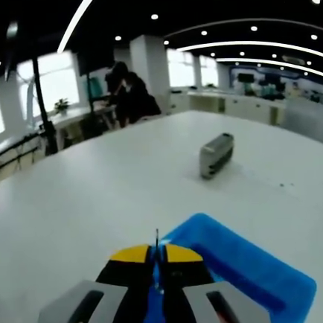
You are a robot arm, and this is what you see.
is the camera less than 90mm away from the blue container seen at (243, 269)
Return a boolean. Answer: false
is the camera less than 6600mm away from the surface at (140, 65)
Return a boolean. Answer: true
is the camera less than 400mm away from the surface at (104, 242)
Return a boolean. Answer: true
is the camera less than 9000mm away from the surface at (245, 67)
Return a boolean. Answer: true
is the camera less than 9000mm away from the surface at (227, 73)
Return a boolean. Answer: true
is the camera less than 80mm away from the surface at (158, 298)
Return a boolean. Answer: false
